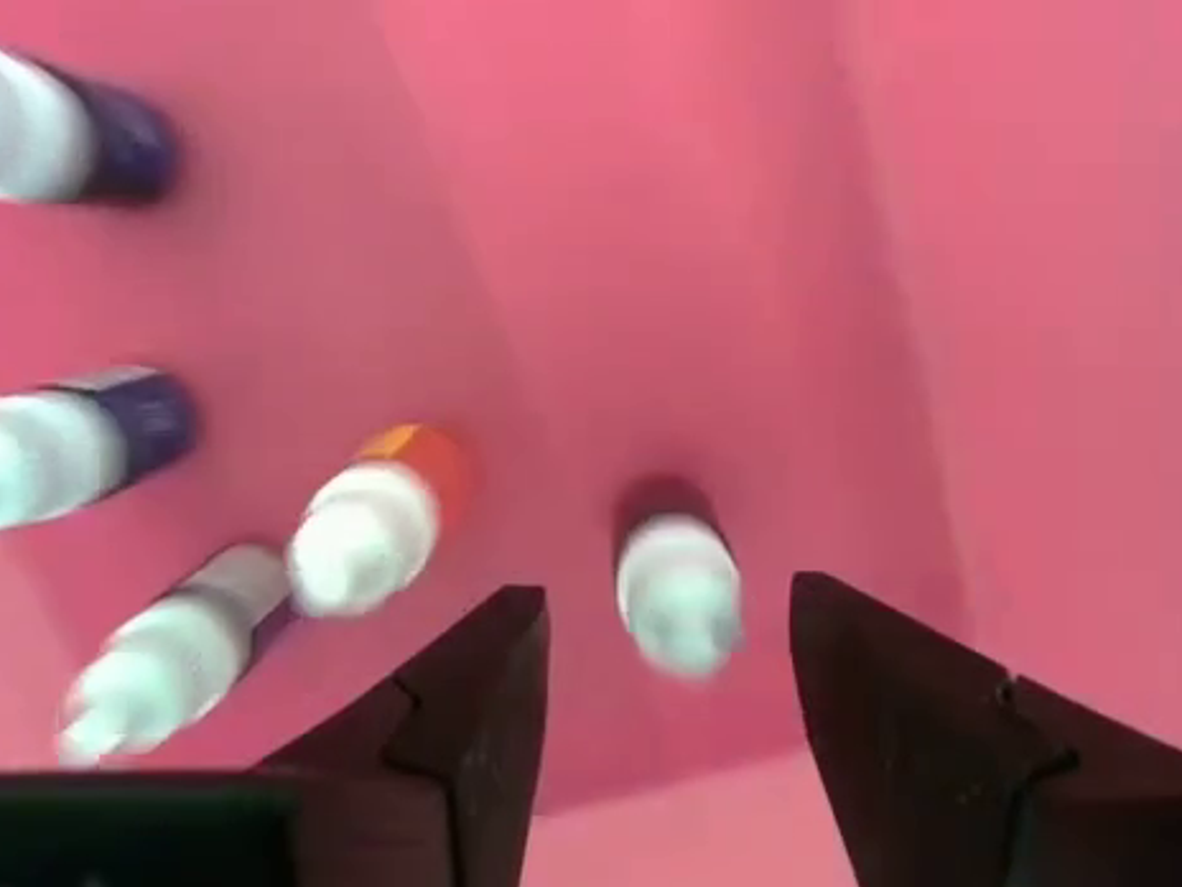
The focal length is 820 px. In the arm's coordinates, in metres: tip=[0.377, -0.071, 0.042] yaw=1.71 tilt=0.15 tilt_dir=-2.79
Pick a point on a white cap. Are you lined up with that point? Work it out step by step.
White cap: pixel (676, 569)
Going straight down, the gripper lands at: (670, 590)
Gap right in the picture ≈ 0.001 m
Gap up in the picture ≈ 0.002 m
Picture right, in the arm's axes = (cos(yaw), sin(yaw)) = (cos(1.71), sin(1.71)) = (-0.139, 0.990)
Picture up, in the arm's axes = (-sin(yaw), cos(yaw)) = (-0.990, -0.139)
Move = gap right × picture right + gap up × picture up = 0.001 × (-0.139, 0.990) + 0.002 × (-0.990, -0.139) = (-0.002, 0.001) m
New position = tip + move = (0.377, -0.071) + (-0.002, 0.001) = (0.375, -0.070) m
Length of the move = √((-0.002)² + 0.001²) = 0.002 m
Lined up (within 0.02 m)? 0.002 < 0.02, so yes
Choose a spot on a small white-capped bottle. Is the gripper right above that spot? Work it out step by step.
Small white-capped bottle: pixel (42, 449)
Going straight down, the gripper lands at: (670, 590)
Gap right in the picture ≈ -0.083 m
Gap up in the picture ≈ 0.020 m
Picture right, in the arm's axes = (cos(yaw), sin(yaw)) = (cos(1.71), sin(1.71)) = (-0.139, 0.990)
Picture up, in the arm's axes = (-sin(yaw), cos(yaw)) = (-0.990, -0.139)
Move = gap right × picture right + gap up × picture up = -0.083 × (-0.139, 0.990) + 0.020 × (-0.990, -0.139) = (-0.008, -0.085) m
New position = tip + move = (0.377, -0.071) + (-0.008, -0.085) = (0.369, -0.156) m
Length of the move = √((-0.008)² + (-0.085)²) = 0.085 m
Lined up (within 0.02 m)? 0.085 ≥ 0.02, so no
